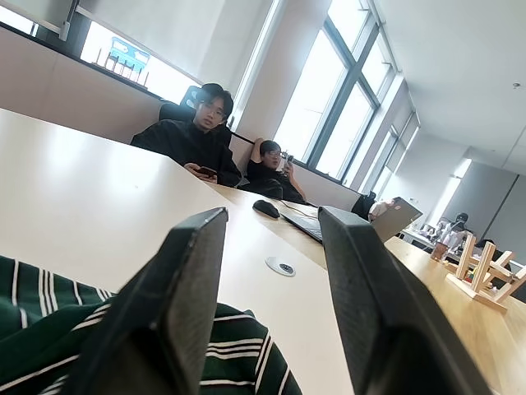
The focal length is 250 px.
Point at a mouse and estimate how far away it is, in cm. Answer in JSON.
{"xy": [261, 206], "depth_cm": 88.1}
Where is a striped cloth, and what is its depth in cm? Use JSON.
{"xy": [46, 299], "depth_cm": 18.9}
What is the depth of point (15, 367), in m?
0.136
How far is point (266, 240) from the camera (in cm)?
55.6
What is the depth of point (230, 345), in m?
0.192
